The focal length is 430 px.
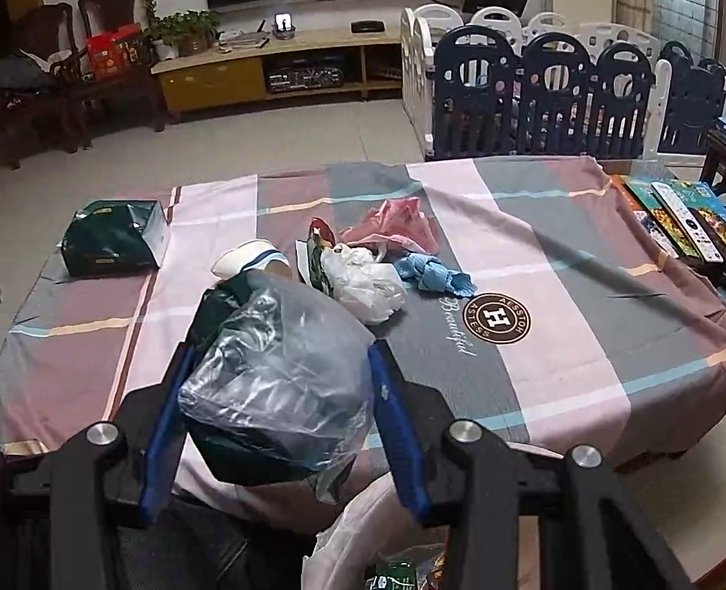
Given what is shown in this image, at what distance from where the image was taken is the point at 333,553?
11.60 inches

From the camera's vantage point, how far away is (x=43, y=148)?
2.27m

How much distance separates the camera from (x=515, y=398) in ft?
1.35

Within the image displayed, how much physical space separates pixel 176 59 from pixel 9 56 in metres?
1.31

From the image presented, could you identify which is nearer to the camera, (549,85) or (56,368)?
(56,368)

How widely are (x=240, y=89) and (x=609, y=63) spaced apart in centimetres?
197.9

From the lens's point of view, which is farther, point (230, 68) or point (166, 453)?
point (230, 68)

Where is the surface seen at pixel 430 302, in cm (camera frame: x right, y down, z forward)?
(8.3, 1.0, 51.4)

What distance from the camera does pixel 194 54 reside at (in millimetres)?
2078

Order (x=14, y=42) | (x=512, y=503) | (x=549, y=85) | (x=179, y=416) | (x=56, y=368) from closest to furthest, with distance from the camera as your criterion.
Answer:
(x=512, y=503) → (x=179, y=416) → (x=56, y=368) → (x=549, y=85) → (x=14, y=42)

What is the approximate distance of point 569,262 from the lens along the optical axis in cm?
54.8

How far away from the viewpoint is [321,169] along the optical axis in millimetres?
757

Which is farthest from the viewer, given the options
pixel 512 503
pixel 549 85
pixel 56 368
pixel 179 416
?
pixel 549 85

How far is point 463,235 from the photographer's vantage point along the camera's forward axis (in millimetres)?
606

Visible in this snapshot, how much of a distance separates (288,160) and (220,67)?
2.716 feet

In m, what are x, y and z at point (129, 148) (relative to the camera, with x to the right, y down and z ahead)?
(-1.342, -0.840, 2.091)

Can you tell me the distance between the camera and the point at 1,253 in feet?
4.71

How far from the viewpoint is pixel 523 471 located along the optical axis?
0.08 m

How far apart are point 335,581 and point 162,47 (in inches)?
106.49

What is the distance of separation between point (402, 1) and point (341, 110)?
91.8 centimetres

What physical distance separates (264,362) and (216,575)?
30.2cm

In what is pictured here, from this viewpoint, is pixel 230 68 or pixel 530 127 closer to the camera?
pixel 530 127

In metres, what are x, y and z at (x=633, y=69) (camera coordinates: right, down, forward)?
(1.285, -0.934, 1.432)
